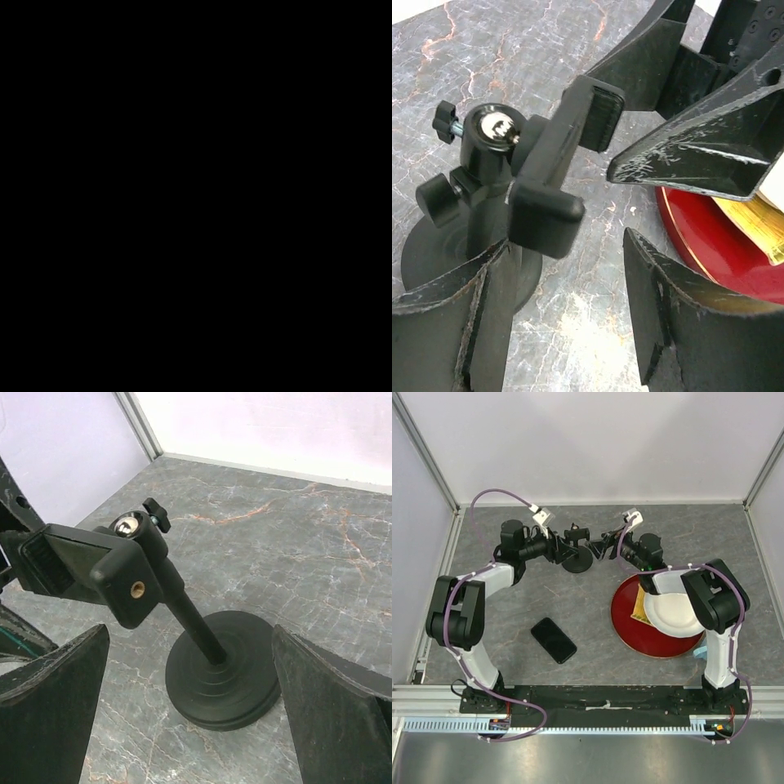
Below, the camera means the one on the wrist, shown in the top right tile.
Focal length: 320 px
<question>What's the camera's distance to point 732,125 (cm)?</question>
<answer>15.6 cm</answer>
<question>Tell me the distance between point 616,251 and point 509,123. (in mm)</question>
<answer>217 mm</answer>
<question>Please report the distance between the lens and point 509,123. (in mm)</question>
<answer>127 mm</answer>
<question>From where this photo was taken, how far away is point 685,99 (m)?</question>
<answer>0.218 m</answer>
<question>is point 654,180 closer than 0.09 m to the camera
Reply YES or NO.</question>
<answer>NO</answer>
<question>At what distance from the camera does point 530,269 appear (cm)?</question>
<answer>27.2 cm</answer>
